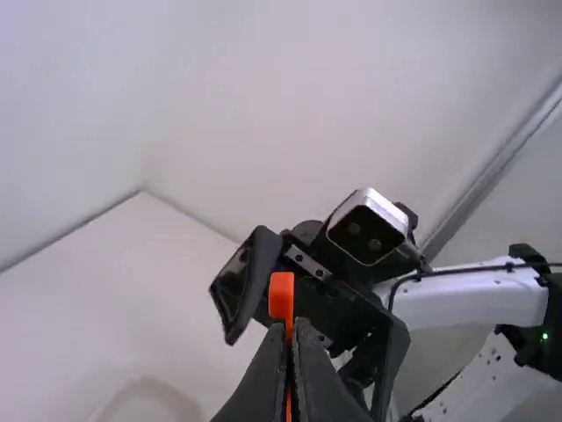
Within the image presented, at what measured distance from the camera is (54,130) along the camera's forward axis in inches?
20.98

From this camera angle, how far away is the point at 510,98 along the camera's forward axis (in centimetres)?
82.3

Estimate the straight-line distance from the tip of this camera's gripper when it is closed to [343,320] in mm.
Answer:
176

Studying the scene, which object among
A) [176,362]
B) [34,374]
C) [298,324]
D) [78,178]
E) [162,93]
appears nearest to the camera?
[298,324]

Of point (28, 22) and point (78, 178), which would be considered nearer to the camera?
point (28, 22)

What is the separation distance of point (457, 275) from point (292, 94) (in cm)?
65.7

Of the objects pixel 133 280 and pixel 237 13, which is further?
pixel 237 13

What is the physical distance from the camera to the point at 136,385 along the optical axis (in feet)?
1.641

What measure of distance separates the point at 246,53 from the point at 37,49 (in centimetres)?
51.1

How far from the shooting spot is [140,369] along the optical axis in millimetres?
551

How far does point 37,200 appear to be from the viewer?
1.908ft

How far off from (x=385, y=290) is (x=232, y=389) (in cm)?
40.4

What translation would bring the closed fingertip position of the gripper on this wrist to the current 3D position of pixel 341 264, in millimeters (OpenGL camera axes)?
(40, -4, -167)

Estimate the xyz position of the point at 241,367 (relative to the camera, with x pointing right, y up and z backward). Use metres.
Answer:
(-0.092, -0.295, -0.661)

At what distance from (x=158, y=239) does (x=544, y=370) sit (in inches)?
30.82

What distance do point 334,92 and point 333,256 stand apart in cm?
69.3

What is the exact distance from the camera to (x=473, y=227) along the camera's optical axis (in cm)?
88.3

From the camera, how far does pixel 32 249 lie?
0.634m

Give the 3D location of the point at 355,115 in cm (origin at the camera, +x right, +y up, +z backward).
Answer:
(17.1, 25.3, -87.8)

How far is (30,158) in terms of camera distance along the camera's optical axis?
1.691ft

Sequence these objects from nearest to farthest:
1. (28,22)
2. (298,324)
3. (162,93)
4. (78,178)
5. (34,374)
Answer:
(298,324) → (28,22) → (34,374) → (78,178) → (162,93)

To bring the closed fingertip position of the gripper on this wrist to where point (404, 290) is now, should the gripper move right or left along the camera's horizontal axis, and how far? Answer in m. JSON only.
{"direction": "right", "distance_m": 0.119}

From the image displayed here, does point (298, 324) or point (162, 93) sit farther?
point (162, 93)

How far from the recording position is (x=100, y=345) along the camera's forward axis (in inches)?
21.68

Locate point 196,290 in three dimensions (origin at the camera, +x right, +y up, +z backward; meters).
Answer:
(-0.209, -0.172, -0.775)

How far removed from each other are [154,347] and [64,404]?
158mm

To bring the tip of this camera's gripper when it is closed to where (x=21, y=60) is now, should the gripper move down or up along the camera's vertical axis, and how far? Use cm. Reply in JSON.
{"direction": "up", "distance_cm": 22.4}
